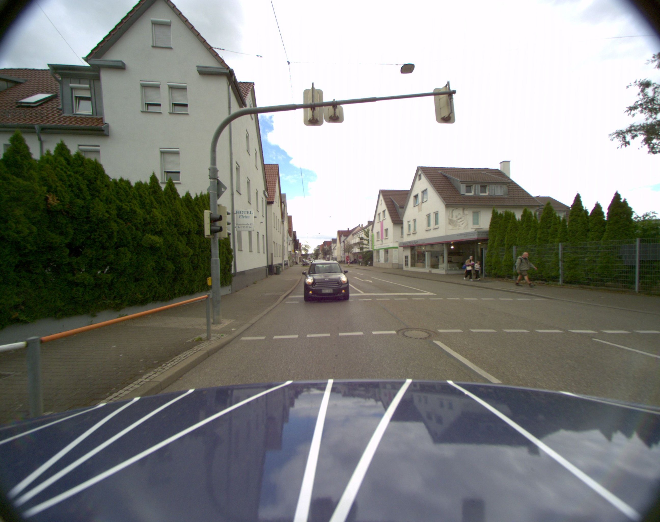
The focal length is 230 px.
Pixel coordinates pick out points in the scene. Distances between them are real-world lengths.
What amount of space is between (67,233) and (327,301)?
7.24 meters

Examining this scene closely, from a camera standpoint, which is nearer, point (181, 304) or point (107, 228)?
point (107, 228)

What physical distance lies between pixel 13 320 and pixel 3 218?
173cm

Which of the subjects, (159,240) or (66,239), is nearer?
(66,239)

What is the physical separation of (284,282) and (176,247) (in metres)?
10.0

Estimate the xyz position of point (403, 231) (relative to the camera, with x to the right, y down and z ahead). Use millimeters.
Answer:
(10570, -4719, 33853)

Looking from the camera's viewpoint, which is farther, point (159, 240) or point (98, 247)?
point (159, 240)

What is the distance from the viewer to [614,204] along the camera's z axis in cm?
975

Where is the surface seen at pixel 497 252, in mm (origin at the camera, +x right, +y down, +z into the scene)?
(10922, -707, 15245)

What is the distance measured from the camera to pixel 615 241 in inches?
381

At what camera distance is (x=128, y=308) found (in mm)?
5825

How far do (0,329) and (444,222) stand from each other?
23.8 metres

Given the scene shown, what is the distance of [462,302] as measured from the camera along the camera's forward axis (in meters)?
9.08

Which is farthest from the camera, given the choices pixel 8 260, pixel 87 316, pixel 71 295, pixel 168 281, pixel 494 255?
pixel 494 255

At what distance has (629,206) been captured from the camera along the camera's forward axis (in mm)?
9533

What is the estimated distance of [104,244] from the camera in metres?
5.03

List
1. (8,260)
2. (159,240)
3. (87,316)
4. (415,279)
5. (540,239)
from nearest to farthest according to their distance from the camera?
(8,260), (87,316), (159,240), (540,239), (415,279)

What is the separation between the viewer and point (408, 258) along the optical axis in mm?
28326

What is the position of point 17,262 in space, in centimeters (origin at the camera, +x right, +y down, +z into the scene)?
(-523, -1, 386)

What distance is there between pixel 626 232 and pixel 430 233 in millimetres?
14213

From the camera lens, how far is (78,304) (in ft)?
15.5

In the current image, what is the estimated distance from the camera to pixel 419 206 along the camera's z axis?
1011 inches

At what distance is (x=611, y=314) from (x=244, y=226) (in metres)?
13.5
